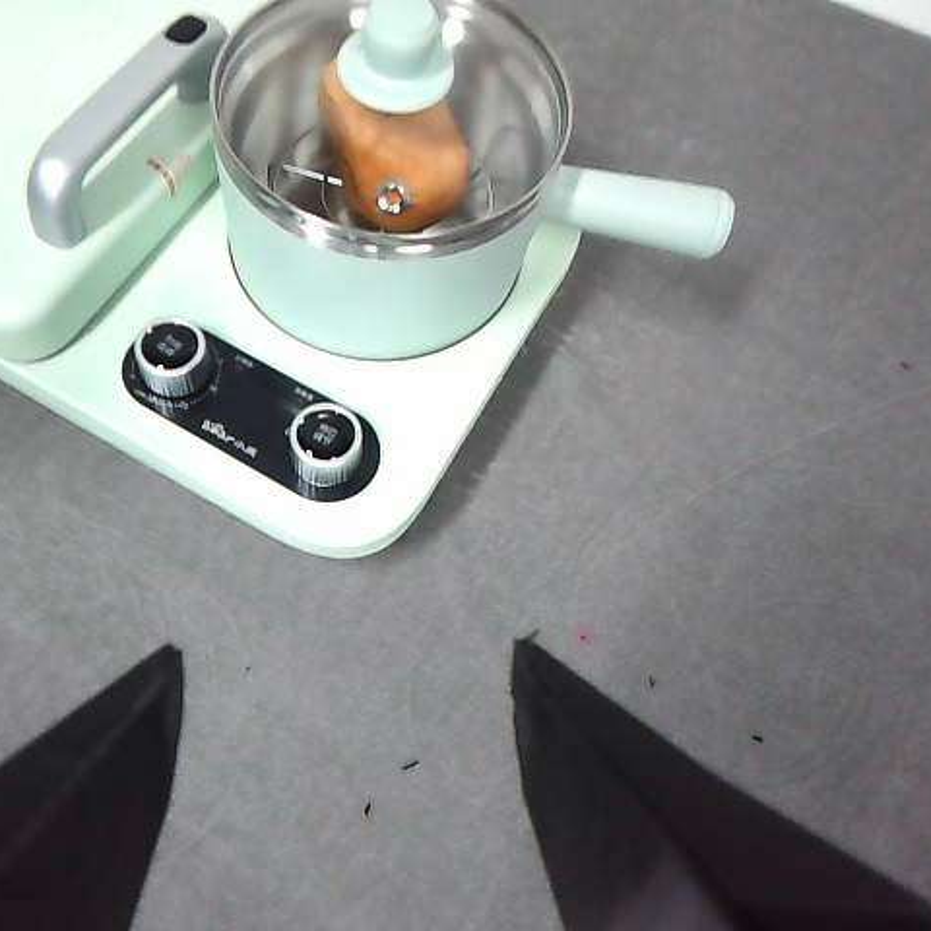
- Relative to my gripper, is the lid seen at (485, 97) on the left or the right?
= right
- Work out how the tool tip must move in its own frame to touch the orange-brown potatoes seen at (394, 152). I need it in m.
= right 0.021; up 0.060; forward 0.300
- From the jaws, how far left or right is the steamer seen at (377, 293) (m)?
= right 0.014
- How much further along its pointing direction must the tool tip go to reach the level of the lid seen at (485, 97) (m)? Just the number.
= 0.348
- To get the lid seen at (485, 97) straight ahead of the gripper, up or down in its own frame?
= up
